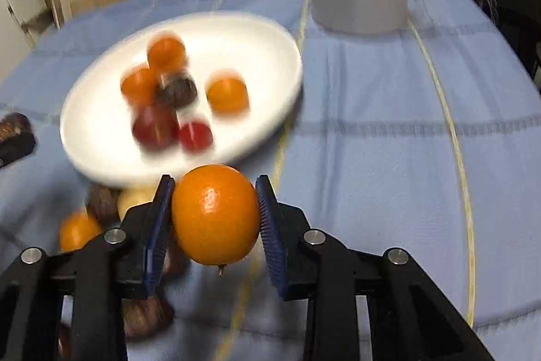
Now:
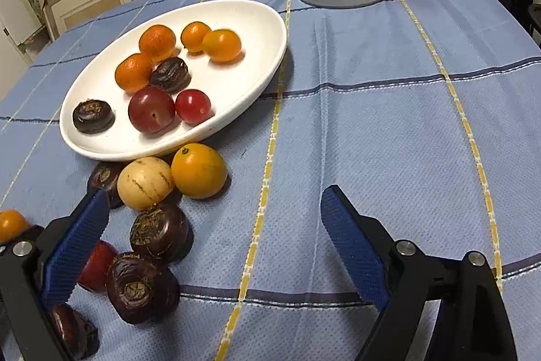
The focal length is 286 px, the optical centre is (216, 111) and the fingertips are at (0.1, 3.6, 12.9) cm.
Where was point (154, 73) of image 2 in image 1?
[162, 91]
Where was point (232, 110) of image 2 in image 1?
[239, 143]
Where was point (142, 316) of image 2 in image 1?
[140, 337]
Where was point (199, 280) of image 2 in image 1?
[194, 307]
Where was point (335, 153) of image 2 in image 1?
[336, 195]
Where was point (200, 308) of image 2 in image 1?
[194, 332]
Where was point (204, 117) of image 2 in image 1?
[209, 148]
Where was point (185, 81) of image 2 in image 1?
[193, 104]
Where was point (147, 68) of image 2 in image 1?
[154, 82]
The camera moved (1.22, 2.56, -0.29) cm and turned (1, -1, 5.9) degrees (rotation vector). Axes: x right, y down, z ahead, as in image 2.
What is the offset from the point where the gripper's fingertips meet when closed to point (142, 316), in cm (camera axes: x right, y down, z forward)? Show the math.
In image 1: (140, 337)
Lens distortion: too large to triangulate
Depth by eye ≈ 12.8 cm
Right of the camera ≈ -4.2 cm
Down from the camera ≈ 11.7 cm
From the fingertips = (right, down, depth) - fingertips = (-4.2, 11.7, 12.8) - (0.1, 3.6, 12.9) = (-4.3, 8.1, -0.1) cm
Would closing now pinch that exact spot? no
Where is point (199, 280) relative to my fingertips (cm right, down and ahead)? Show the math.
In image 1: (194, 307)
Lens distortion: too large to triangulate
Depth by eye ≈ 15.0 cm
Right of the camera ≈ -1.0 cm
Down from the camera ≈ 10.2 cm
From the fingertips = (right, down, depth) - fingertips = (-1.0, 10.2, 15.0) - (0.1, 3.6, 12.9) = (-1.1, 6.6, 2.1) cm
Would closing now pinch that exact spot? no
